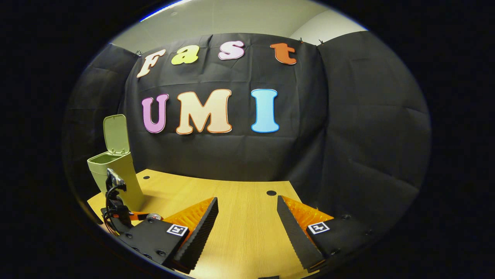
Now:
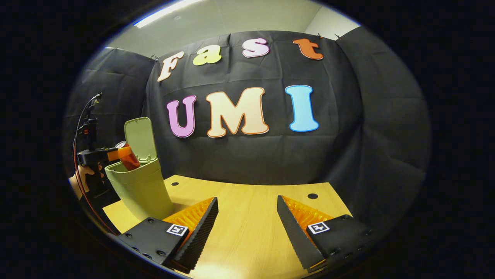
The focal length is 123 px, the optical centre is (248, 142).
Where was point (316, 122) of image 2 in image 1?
[276, 124]
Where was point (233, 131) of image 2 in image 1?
[199, 129]
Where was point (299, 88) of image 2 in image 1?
[265, 92]
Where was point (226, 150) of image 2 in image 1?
[192, 146]
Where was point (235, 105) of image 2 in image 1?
[203, 105]
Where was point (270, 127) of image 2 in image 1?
[233, 127]
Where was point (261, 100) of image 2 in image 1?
[227, 101]
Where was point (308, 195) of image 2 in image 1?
[267, 192]
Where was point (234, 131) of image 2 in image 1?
[200, 130]
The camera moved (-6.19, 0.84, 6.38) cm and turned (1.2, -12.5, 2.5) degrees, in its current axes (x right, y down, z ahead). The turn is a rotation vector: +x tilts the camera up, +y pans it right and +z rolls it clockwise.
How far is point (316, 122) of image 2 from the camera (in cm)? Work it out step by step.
Same point in image 1: (276, 124)
Lens distortion: too large to triangulate
Depth: about 62.3 cm
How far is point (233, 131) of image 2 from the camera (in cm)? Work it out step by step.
Same point in image 1: (199, 129)
Lens distortion: small
With the camera's turn undone = (199, 129) rotated by (-1.2, 12.5, -2.5) degrees = (228, 134)
Parallax in x = 228 - 233 = -5 px, too small to triangulate
Depth: about 72.9 cm
